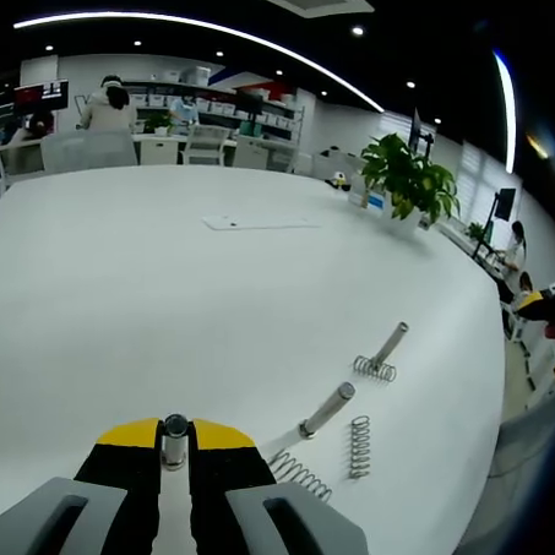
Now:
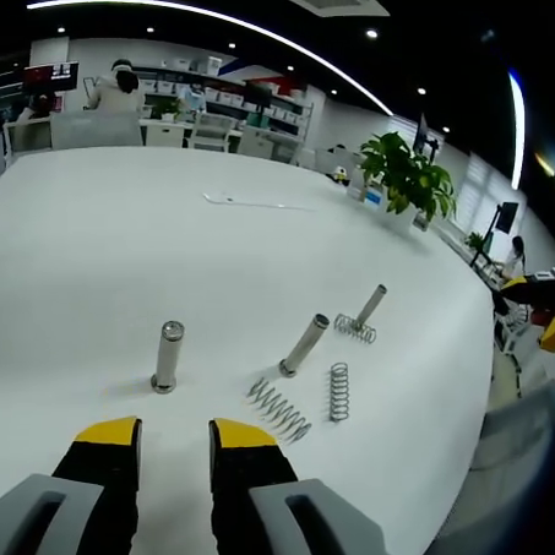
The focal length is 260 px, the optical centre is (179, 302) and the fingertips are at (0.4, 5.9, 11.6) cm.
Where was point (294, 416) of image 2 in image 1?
[313, 483]
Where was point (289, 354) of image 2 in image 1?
[310, 419]
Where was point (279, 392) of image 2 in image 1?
[299, 461]
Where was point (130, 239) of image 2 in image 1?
[128, 283]
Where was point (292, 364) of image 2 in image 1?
[312, 426]
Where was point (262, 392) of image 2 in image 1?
[281, 463]
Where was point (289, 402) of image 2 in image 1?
[309, 470]
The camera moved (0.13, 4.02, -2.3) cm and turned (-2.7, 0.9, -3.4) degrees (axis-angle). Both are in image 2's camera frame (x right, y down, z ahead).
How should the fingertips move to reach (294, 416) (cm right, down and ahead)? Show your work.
Same point in image 1: (313, 483)
Lens distortion: too large to triangulate
Depth ≈ 16.0 cm
Right of the camera ≈ 8.2 cm
Down from the camera ≈ 8.2 cm
Offset = (right, down, depth) - fingertips = (8.2, 8.2, 16.0) - (0.4, 5.9, 11.6) = (7.8, 2.3, 4.4) cm
Would the fingertips close on that exact spot? no
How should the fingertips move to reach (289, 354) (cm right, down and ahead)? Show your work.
Same point in image 1: (310, 419)
Lens distortion: too large to triangulate
Depth ≈ 18.4 cm
Right of the camera ≈ 8.5 cm
Down from the camera ≈ 4.0 cm
Offset = (right, down, depth) - fingertips = (8.5, 4.0, 18.4) - (0.4, 5.9, 11.6) = (8.1, -1.9, 6.8) cm
Would the fingertips close on that exact spot? no
